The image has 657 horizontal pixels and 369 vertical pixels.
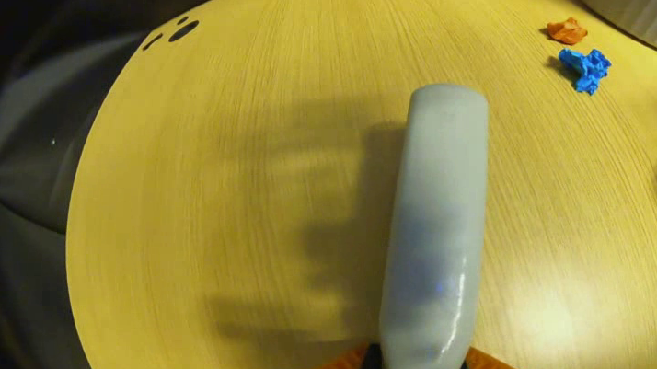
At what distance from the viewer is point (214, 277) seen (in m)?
0.18

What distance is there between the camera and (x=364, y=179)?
0.596 feet

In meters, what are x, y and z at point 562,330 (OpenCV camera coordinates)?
(0.137, 0.101, 0.115)

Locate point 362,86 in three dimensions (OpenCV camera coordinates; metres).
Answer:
(0.021, -0.083, 0.210)

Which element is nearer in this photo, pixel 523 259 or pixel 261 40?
pixel 523 259

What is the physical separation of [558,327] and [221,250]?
8.92 inches

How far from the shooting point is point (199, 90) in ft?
0.84

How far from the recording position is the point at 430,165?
113 mm

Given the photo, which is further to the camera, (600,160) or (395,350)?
(600,160)

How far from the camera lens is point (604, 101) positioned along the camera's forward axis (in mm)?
161

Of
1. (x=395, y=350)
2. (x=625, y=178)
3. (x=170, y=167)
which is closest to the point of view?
(x=395, y=350)

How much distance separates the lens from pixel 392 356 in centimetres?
9.3

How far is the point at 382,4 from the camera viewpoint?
0.25m

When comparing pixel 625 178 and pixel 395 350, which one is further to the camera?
pixel 625 178

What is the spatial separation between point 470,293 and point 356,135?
13.6 centimetres

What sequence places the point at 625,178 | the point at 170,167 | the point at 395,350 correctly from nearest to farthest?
the point at 395,350, the point at 625,178, the point at 170,167

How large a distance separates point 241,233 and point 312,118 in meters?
0.10

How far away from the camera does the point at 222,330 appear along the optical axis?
16.9cm

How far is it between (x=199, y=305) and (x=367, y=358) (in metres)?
0.13

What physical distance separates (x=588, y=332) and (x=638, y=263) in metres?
0.07

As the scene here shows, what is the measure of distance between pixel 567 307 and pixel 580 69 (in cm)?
22.2

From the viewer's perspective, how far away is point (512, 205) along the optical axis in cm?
15.4

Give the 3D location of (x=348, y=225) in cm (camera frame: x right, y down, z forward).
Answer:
(1.1, 2.8, 17.3)
